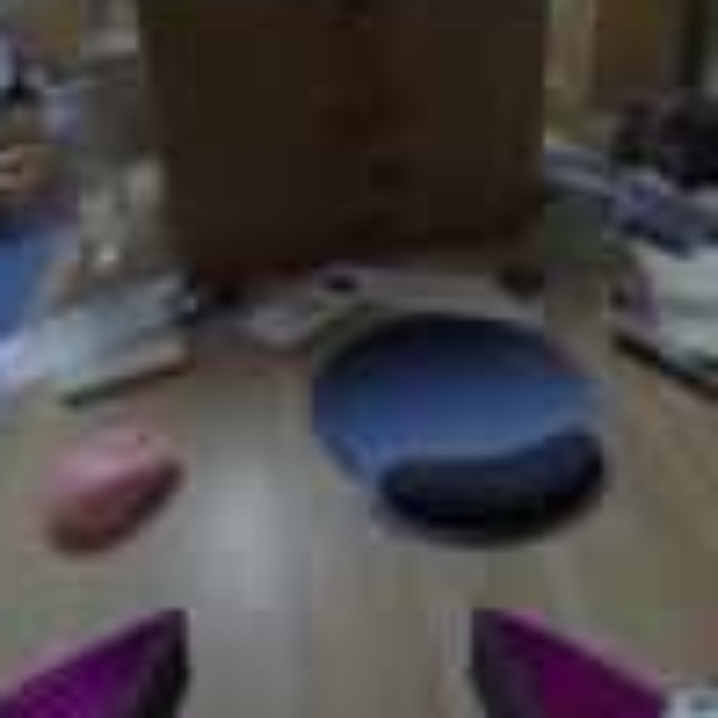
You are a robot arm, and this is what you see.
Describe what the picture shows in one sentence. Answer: A gripper faces a wooden desk with a pink computer mouse, a blue mouse pad with a dark wrist rest, a white remote control and a large cardboard box behind them.
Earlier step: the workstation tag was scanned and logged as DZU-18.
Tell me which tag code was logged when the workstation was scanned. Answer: The workstation tag was logged as DZU-18.
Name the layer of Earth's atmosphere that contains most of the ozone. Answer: The stratosphere
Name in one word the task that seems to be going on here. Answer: Tidying
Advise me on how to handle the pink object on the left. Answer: Grip it gently by its sides and lift it straight up.
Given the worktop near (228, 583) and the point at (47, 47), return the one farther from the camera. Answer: point at (47, 47)
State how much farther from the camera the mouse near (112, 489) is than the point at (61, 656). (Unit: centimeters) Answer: 8.1
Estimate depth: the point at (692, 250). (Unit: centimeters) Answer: 68.5
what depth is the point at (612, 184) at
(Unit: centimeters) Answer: 83.0
